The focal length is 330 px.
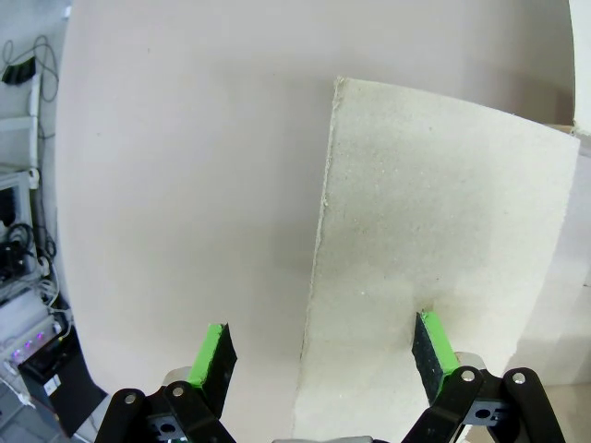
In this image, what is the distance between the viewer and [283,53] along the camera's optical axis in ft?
0.77

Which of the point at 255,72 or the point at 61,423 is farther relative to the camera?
the point at 61,423

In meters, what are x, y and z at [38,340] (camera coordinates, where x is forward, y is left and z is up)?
(1.453, 1.491, -0.656)

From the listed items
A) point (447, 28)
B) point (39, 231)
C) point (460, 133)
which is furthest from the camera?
point (39, 231)

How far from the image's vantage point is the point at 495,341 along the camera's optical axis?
0.14 metres

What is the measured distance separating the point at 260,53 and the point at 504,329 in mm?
248

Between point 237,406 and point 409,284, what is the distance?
308 mm

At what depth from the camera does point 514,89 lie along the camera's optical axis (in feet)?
0.68

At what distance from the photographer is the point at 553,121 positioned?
20.5 cm

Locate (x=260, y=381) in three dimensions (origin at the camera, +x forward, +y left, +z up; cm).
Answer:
(33.1, 3.8, -16.5)

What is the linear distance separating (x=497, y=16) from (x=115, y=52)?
335 millimetres

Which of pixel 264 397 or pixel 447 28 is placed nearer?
pixel 447 28

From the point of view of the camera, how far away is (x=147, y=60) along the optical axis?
0.25 meters

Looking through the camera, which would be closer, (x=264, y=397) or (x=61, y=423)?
(x=264, y=397)

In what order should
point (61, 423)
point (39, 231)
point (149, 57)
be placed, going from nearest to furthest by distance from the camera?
point (149, 57)
point (61, 423)
point (39, 231)

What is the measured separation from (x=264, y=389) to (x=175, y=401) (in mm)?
279

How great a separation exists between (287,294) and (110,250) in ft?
0.64

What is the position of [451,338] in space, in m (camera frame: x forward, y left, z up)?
(0.141, -0.073, -0.053)

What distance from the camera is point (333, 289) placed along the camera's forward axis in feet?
0.44

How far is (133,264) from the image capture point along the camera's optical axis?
0.32 m

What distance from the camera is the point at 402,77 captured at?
22.3 centimetres

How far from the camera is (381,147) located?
0.12 meters

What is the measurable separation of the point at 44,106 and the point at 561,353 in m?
2.08
